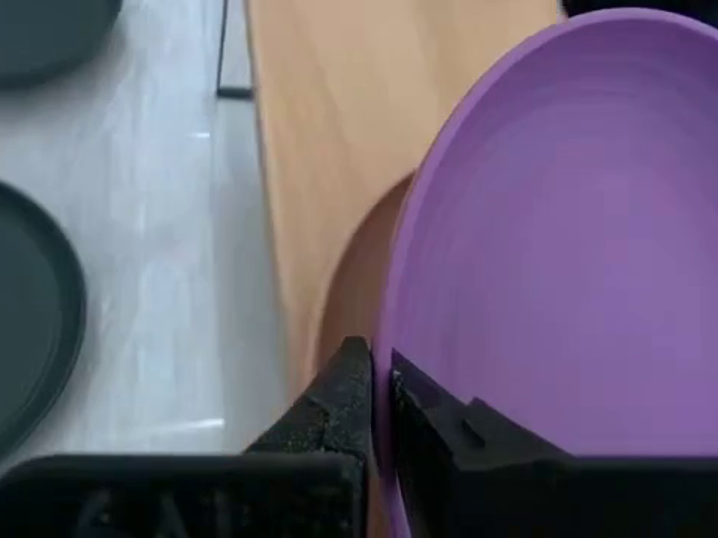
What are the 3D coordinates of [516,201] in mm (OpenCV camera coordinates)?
(44, -19, 142)

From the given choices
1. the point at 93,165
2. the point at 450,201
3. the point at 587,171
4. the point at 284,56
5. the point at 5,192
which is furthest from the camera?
the point at 93,165

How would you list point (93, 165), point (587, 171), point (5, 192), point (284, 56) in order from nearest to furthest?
point (587, 171)
point (284, 56)
point (5, 192)
point (93, 165)

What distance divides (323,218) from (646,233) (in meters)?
0.115

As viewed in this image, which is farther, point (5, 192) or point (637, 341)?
point (5, 192)

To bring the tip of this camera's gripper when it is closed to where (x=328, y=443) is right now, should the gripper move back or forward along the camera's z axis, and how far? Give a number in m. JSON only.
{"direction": "back", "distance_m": 0.048}

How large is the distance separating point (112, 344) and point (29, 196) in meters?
0.110

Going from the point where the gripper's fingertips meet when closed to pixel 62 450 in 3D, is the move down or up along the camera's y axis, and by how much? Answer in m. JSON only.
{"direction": "down", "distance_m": 0.083}

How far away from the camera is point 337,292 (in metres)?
0.176

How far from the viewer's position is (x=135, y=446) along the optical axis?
0.874 ft

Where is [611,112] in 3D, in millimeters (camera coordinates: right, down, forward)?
(76, -48, 153)

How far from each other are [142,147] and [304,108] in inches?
7.53

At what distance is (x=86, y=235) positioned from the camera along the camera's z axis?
1.030 feet

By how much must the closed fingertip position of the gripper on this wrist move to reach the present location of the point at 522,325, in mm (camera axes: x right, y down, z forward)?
(46, -2, 36)

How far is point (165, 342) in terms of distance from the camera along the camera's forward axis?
294 millimetres

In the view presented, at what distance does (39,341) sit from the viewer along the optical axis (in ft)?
0.873

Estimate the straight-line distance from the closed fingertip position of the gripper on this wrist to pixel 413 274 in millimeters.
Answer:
25

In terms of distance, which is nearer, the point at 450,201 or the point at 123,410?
the point at 450,201

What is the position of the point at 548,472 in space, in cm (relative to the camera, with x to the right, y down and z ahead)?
(1.5, 1.6, 3.9)

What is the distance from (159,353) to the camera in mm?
290

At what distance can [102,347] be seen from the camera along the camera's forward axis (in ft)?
0.925

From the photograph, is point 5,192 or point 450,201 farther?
point 5,192

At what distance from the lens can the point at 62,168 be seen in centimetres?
32.9

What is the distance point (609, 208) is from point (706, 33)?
56 mm

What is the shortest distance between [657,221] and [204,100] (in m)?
0.343

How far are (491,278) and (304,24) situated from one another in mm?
182

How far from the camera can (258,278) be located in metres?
0.335
